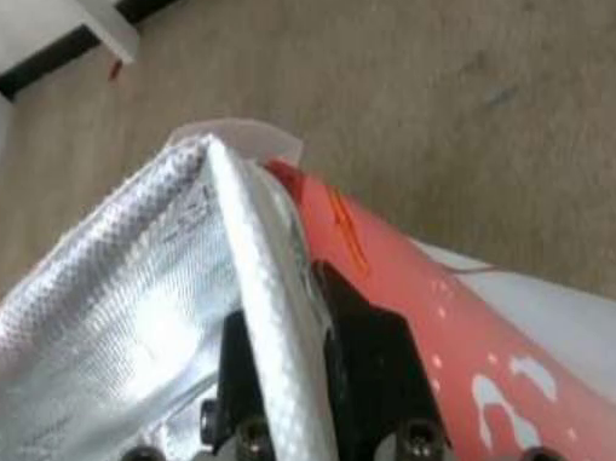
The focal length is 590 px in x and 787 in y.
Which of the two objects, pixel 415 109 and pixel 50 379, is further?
pixel 415 109

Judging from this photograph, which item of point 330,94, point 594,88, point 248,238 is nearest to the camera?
point 248,238

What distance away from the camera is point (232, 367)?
11.0 centimetres

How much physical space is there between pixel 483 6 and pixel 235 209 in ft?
2.34

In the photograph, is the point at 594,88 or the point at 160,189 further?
the point at 594,88

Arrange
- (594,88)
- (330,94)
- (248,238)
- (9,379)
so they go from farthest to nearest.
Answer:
(330,94) → (594,88) → (9,379) → (248,238)

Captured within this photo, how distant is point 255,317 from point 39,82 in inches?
56.76

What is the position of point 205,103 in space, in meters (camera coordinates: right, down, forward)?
(-0.175, -0.159, 0.986)

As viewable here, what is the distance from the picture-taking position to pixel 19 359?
0.13m

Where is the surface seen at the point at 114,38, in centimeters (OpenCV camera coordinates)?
(-37.7, -27.9, 112.6)

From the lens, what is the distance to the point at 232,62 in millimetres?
981

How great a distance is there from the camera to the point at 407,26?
0.81 metres

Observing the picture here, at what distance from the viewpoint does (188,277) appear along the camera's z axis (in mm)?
134

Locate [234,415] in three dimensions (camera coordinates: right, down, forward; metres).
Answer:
(-0.013, 0.024, 0.101)

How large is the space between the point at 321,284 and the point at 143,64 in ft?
3.56

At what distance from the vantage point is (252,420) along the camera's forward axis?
0.10m

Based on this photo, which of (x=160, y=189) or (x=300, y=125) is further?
(x=300, y=125)

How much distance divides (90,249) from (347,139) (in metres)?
0.68

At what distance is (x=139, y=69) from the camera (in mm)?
1137

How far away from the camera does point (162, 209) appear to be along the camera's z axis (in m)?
0.12

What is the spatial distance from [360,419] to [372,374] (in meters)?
0.01

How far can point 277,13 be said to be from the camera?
3.169 feet

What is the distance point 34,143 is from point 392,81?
0.87 meters
